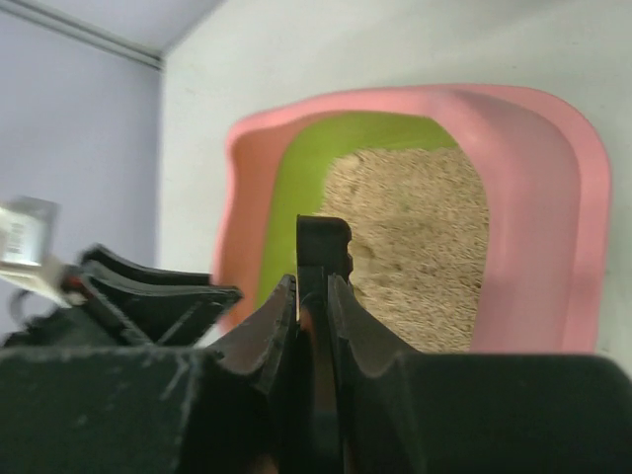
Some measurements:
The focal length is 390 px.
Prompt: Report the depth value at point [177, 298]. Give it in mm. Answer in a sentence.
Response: Point [177, 298] appears at a camera distance of 291 mm.

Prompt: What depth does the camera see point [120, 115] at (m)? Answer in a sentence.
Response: In this image, the depth of point [120, 115] is roughly 0.788 m.

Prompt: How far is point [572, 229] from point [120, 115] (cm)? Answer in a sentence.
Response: distance from point [572, 229] to point [120, 115] is roughly 83.9 cm

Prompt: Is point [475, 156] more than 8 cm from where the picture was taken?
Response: yes

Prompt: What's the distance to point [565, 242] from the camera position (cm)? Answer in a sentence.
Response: The range from the camera to point [565, 242] is 19.4 cm.

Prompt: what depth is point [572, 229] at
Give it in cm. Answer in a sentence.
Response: The range from the camera to point [572, 229] is 19.7 cm.

